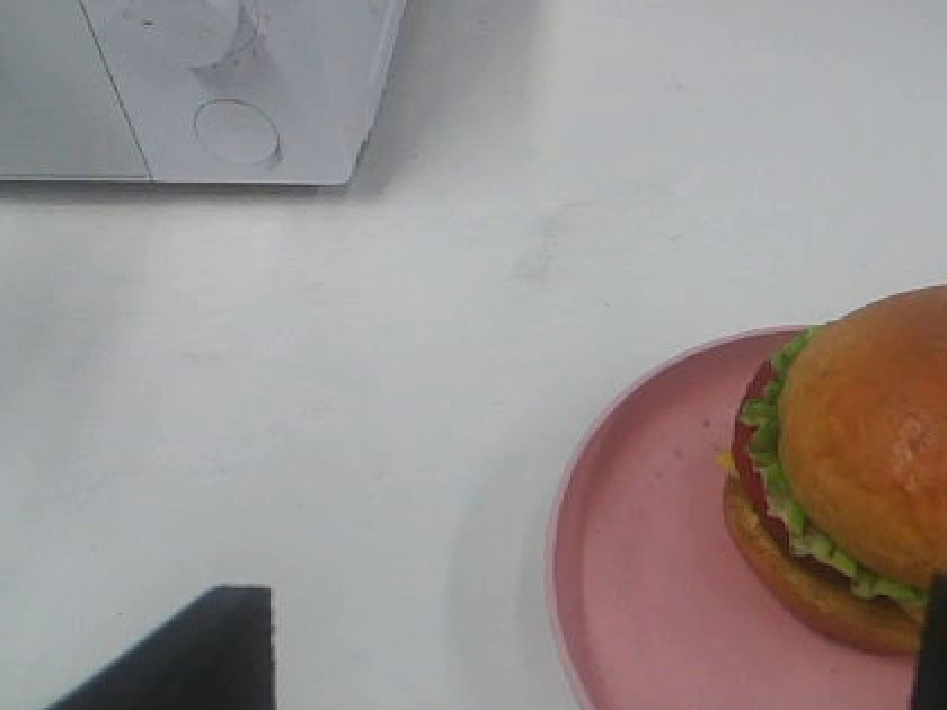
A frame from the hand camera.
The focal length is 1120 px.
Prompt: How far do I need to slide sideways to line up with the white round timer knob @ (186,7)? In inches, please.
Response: 5.9 in to the left

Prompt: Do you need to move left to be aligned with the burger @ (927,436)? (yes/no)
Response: no

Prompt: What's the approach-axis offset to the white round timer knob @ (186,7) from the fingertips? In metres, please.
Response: about 0.358 m

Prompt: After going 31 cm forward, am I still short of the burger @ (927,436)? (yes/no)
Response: no

